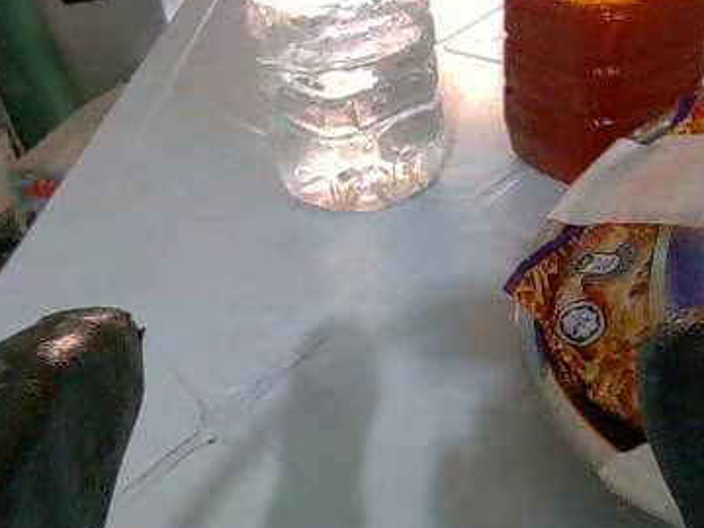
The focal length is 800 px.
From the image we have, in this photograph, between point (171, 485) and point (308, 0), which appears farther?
point (308, 0)

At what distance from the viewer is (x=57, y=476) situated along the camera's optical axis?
0.072 m

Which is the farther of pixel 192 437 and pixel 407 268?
pixel 407 268

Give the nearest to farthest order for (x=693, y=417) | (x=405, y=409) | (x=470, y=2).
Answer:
(x=693, y=417)
(x=405, y=409)
(x=470, y=2)

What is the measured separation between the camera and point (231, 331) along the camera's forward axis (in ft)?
0.756

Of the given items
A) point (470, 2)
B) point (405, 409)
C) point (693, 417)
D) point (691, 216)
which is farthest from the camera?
point (470, 2)

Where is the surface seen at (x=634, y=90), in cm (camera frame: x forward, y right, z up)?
(24.1, 8.6, 5.3)

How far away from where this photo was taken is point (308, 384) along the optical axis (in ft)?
0.678

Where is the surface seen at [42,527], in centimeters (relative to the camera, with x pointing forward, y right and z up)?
(6.9, -2.8, -2.4)

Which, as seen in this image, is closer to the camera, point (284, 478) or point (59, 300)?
point (284, 478)

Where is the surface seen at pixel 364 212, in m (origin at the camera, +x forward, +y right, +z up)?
(0.277, 0.004, 0.018)

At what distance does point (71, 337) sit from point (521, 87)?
20.9 centimetres

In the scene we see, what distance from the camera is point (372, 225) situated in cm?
27.0

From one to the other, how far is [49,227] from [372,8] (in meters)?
0.152

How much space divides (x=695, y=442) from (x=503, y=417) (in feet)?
0.342

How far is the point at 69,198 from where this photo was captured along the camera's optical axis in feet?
1.056

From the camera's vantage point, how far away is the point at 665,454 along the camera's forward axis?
0.092 metres

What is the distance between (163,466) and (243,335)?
5.1cm

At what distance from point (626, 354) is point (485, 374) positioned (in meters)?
0.052

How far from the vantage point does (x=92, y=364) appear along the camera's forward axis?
0.272 feet

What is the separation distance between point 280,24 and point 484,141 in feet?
0.346

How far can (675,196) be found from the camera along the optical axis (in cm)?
17.1

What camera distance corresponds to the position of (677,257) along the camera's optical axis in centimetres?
15.8
